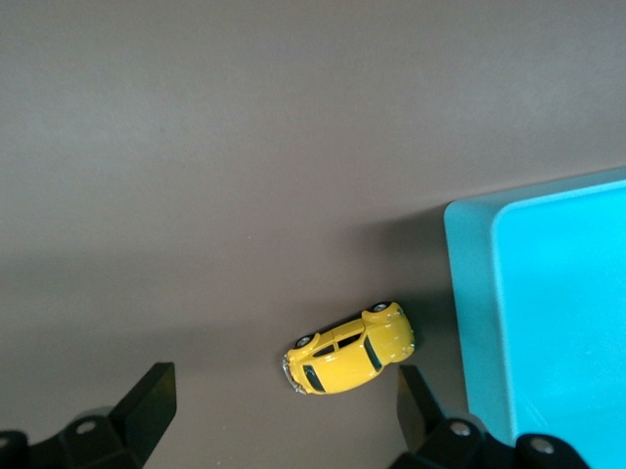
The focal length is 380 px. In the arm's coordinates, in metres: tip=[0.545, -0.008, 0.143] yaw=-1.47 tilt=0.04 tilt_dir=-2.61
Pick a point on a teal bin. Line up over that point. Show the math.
Teal bin: pixel (538, 251)
Where the gripper would land: (297, 281)
Offset right in the picture ≈ 0.200 m
Offset up in the picture ≈ 0.022 m
Picture right, in the arm's axes = (cos(yaw), sin(yaw)) = (cos(-1.47), sin(-1.47)) = (0.101, -0.995)
Picture up, in the arm's axes = (-sin(yaw), cos(yaw)) = (0.995, 0.101)
Move = offset right × picture right + offset up × picture up = 0.200 × (0.101, -0.995) + 0.022 × (0.995, 0.101) = (0.042, -0.197) m
New position = tip + move = (0.545, -0.008) + (0.042, -0.197) = (0.587, -0.205) m
Distance to move = √(0.042² + (-0.197)²) = 0.201 m
Lined up already (within 0.02 m)? 0.201 ≥ 0.02, so no
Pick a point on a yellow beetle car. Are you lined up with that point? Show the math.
Yellow beetle car: pixel (334, 361)
Where the gripper would land: (297, 281)
Offset right in the picture ≈ 0.028 m
Offset up in the picture ≈ -0.055 m
Picture right, in the arm's axes = (cos(yaw), sin(yaw)) = (cos(-1.47), sin(-1.47)) = (0.101, -0.995)
Picture up, in the arm's axes = (-sin(yaw), cos(yaw)) = (0.995, 0.101)
Move = offset right × picture right + offset up × picture up = 0.028 × (0.101, -0.995) + (-0.055) × (0.995, 0.101) = (-0.052, -0.033) m
New position = tip + move = (0.545, -0.008) + (-0.052, -0.033) = (0.493, -0.041) m
Distance to move = √((-0.052)² + (-0.033)²) = 0.062 m
Lined up (within 0.02 m)? 0.062 ≥ 0.02, so no
